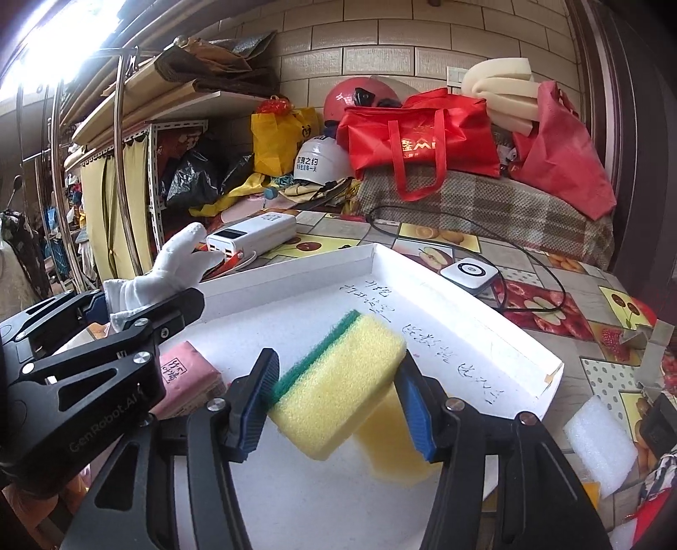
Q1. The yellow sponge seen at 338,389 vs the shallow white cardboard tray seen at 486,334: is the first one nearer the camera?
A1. Yes

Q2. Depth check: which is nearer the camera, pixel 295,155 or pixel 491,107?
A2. Pixel 491,107

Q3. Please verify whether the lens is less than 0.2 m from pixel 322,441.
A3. Yes

